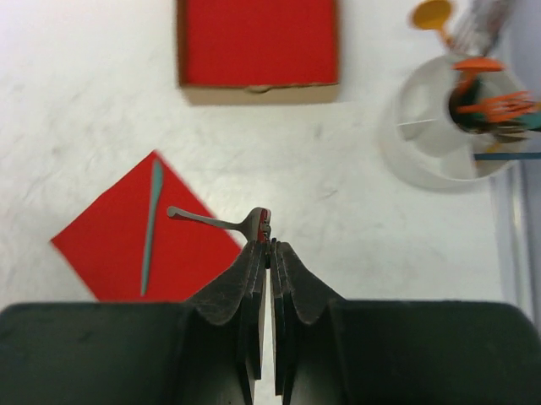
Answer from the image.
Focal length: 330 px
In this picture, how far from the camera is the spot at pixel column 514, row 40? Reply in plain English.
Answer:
Roughly 0.484m.
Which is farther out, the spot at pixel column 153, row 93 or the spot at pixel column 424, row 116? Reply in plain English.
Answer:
My answer is the spot at pixel column 153, row 93.
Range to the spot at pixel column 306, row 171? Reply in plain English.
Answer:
Approximately 0.465m.
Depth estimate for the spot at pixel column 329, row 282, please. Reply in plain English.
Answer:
Its depth is about 0.449m.
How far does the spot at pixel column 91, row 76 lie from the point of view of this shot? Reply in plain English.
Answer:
The spot at pixel column 91, row 76 sits about 0.495m away.
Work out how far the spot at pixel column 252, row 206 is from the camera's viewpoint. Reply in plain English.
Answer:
Estimated at 0.464m.
